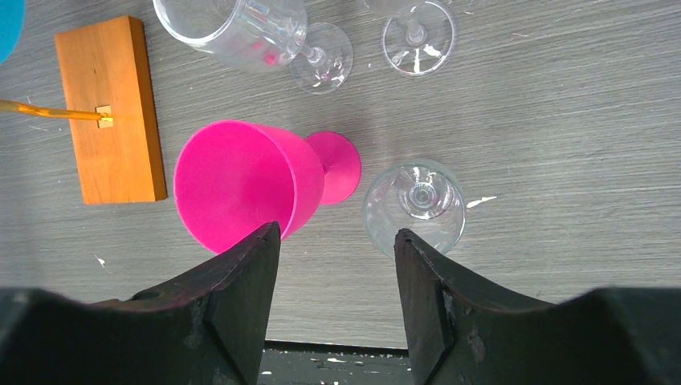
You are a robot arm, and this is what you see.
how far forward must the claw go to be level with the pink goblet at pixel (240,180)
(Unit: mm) 90 millimetres.
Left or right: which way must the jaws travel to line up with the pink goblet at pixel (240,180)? For the pink goblet at pixel (240,180), it's left.
